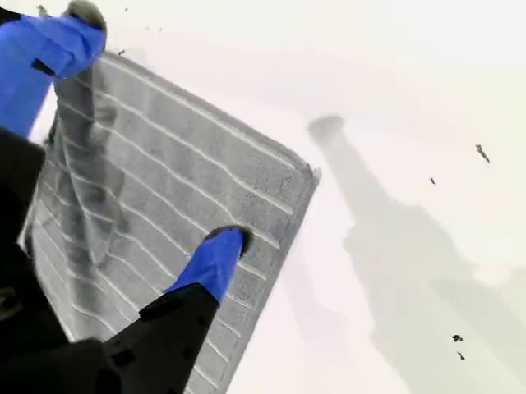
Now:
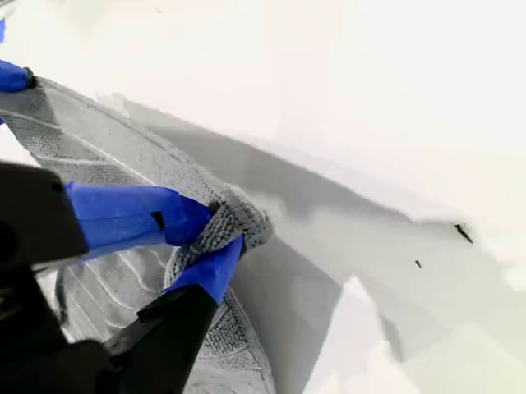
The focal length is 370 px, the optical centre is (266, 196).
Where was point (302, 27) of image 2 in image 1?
out of view
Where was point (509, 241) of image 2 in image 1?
out of view
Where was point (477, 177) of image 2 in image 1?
out of view
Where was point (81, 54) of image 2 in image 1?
out of view
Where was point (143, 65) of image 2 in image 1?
out of view
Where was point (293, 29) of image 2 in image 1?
out of view
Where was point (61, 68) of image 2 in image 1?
out of view
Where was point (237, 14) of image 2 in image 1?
out of view
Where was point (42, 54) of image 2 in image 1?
out of view
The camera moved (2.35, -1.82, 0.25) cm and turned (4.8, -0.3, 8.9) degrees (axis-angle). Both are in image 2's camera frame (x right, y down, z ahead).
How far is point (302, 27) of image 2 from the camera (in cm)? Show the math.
Same point in image 1: out of view, so can't triangulate
Depth ≈ 15.8 cm
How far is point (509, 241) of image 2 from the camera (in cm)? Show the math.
Same point in image 1: out of view, so can't triangulate
Depth ≈ 12.8 cm
